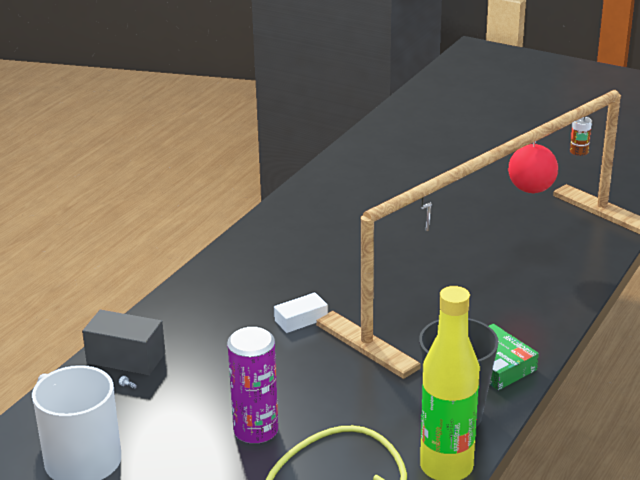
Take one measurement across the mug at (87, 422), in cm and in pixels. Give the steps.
Actual span ≈ 8.4 cm
Endpoints: (38, 429), (116, 419)
Span in the image = sqrt((116 - 38)^2 + (429 - 419)^2) = 79 px
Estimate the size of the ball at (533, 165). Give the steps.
Actual span ≈ 6.5 cm
Endpoints: (533, 144), (533, 192)
Span in the image = 192 - 144 = 48 px
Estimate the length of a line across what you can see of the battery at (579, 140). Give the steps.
Actual span ≈ 5.4 cm
Endpoints: (578, 155), (582, 118)
Span in the image = sqrt((582 - 578)^2 + (155 - 118)^2) = 37 px
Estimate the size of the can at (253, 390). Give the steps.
Actual span ≈ 13.9 cm
Endpoints: (250, 327), (256, 443)
Span in the image = sqrt((256 - 250)^2 + (443 - 327)^2) = 116 px
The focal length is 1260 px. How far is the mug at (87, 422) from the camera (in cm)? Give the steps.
Distance from the camera = focal length * actual span / span in the image = 1260 * 8.4 / 79 = 134.0 cm
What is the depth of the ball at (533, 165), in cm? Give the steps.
Distance from the camera = focal length * actual span / span in the image = 1260 * 6.5 / 48 = 170.6 cm
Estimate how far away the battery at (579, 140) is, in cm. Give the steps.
Distance from the camera = focal length * actual span / span in the image = 1260 * 5.4 / 37 = 183.9 cm
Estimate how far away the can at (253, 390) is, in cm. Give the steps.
Distance from the camera = focal length * actual span / span in the image = 1260 * 13.9 / 116 = 151.0 cm
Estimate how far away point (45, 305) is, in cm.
288.9
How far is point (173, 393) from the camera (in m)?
1.542
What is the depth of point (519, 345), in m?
1.569
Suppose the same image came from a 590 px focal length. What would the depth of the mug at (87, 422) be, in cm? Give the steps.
Distance from the camera = focal length * actual span / span in the image = 590 * 8.4 / 79 = 62.7 cm
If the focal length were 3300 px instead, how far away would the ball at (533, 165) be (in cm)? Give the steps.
Distance from the camera = focal length * actual span / span in the image = 3300 * 6.5 / 48 = 446.9 cm
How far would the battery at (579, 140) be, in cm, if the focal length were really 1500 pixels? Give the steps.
Distance from the camera = focal length * actual span / span in the image = 1500 * 5.4 / 37 = 218.9 cm
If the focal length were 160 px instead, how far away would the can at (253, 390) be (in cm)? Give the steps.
Distance from the camera = focal length * actual span / span in the image = 160 * 13.9 / 116 = 19.2 cm
